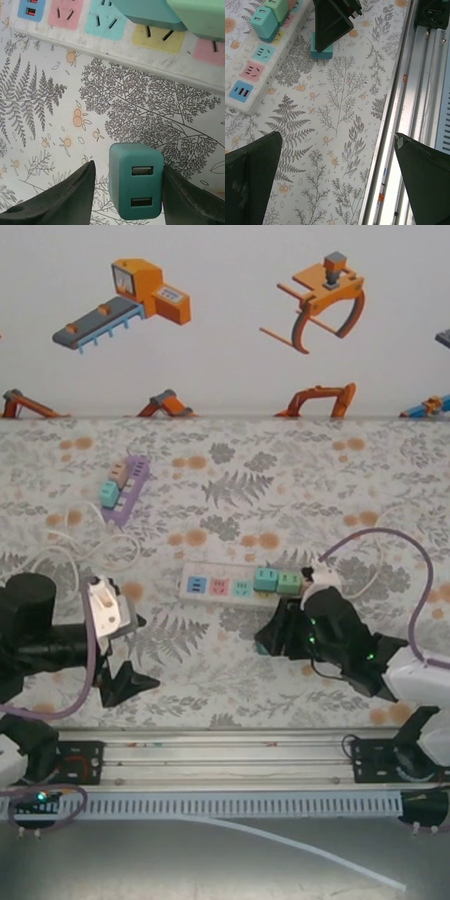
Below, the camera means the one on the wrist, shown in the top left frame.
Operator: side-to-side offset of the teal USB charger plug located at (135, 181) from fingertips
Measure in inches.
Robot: right by 0.2 in
